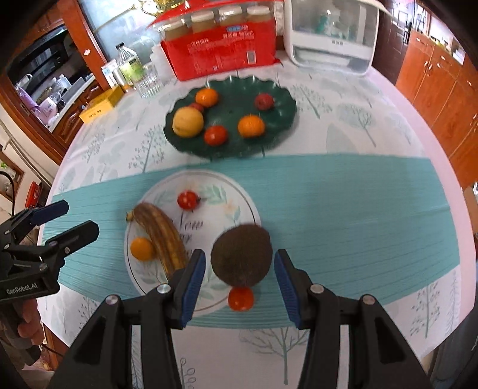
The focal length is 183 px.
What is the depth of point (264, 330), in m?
0.17
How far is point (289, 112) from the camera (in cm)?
26.8
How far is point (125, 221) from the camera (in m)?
0.25
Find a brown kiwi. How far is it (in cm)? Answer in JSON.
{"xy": [241, 256], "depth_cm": 15.4}
